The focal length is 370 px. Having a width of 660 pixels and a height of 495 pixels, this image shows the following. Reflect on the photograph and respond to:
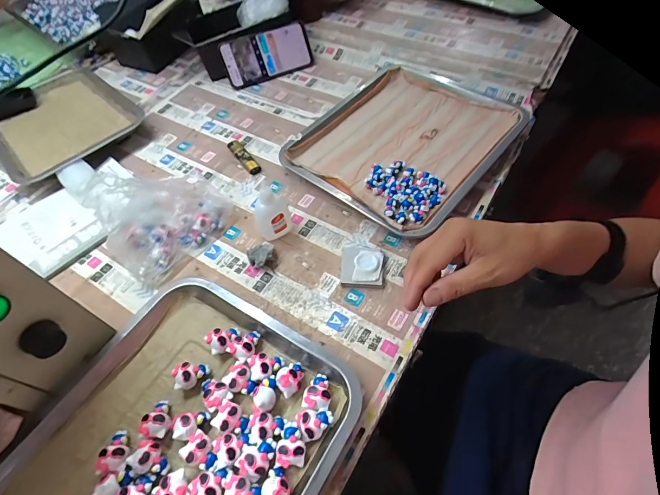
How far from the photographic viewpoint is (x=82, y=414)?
0.37 meters

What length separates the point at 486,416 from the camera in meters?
0.50

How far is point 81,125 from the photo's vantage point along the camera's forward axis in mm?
626

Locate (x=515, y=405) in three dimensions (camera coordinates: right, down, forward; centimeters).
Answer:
(24.2, 20.7, 48.4)

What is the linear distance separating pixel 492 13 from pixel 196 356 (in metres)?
0.76

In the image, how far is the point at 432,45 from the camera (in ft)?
2.04

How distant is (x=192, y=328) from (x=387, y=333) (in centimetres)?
21.8

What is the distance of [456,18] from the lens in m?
0.66

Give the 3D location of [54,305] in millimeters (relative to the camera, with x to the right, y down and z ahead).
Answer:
(-256, 54, 345)

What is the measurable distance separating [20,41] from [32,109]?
28.3 cm

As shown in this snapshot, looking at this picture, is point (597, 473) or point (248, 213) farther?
point (248, 213)

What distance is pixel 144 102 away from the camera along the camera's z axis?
2.154 ft

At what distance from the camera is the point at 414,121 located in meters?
0.59

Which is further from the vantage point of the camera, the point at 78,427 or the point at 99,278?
the point at 99,278

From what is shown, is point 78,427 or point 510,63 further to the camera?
point 510,63

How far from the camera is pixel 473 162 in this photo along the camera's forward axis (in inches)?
20.67

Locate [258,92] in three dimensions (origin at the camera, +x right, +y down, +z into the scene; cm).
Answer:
(-12.3, -26.8, 64.1)

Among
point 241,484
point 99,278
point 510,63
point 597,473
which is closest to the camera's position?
point 241,484

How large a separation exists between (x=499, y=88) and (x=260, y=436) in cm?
59.4

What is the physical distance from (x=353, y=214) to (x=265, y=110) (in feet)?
0.87

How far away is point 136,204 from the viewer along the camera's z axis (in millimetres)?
441

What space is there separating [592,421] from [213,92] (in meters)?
0.71

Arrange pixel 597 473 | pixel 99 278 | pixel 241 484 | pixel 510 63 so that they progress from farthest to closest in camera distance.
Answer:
pixel 510 63 → pixel 99 278 → pixel 597 473 → pixel 241 484
